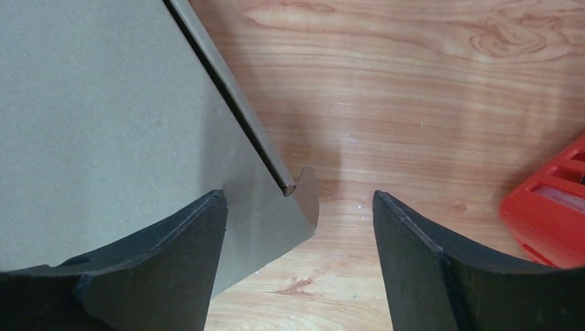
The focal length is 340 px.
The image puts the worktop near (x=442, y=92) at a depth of 18.9 cm.
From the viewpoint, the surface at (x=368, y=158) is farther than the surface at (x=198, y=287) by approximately 8.3 cm.
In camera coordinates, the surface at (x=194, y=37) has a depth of 14.4 cm.
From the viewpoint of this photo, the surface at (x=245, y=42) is 17.5 cm away.
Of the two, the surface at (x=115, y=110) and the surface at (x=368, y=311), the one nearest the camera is the surface at (x=115, y=110).
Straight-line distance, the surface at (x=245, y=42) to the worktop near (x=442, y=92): 11.3 cm.
